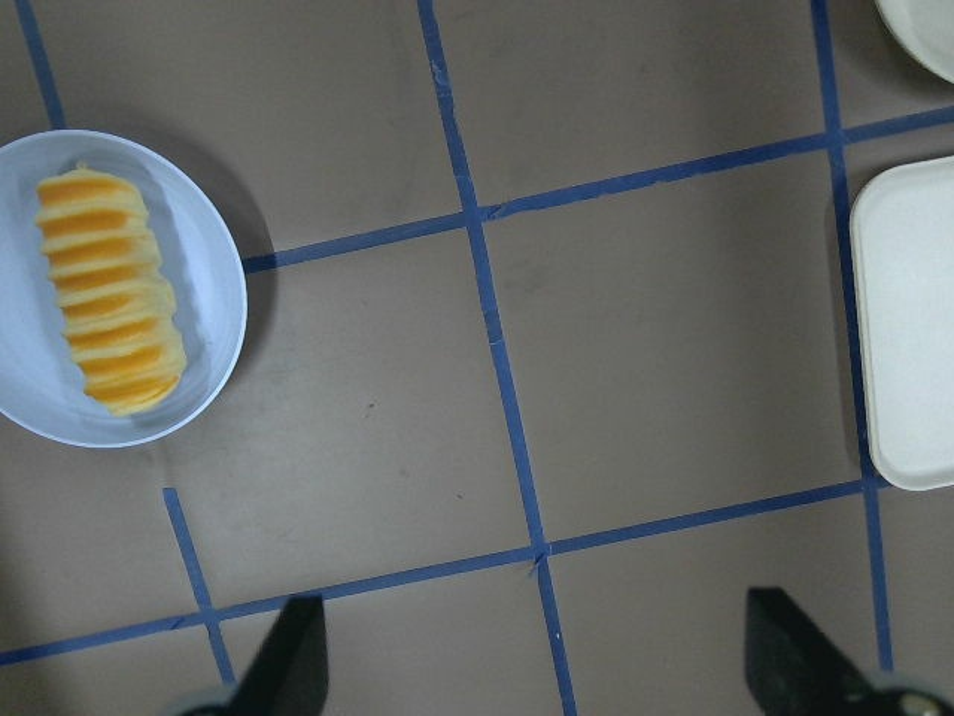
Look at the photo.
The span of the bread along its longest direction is 6.0 inches.
